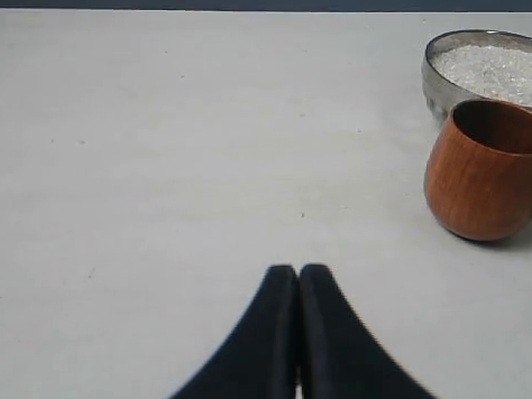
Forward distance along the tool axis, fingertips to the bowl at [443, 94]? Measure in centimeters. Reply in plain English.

Something like 31.3 cm.

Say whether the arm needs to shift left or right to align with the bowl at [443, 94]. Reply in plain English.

Right, I think.

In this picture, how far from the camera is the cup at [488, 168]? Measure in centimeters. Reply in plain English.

About 32.6 cm from the camera.

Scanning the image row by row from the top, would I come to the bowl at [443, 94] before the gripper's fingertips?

Yes.

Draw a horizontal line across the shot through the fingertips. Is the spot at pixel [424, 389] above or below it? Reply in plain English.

The spot at pixel [424, 389] appears below the fingertips in the shot.

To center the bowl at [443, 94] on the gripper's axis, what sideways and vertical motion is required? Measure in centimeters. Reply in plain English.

Shift 11.5 cm right and 3.0 cm down.

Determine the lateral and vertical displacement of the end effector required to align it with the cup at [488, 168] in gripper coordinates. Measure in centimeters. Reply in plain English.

It's 11.4 cm right and 4.7 cm down.

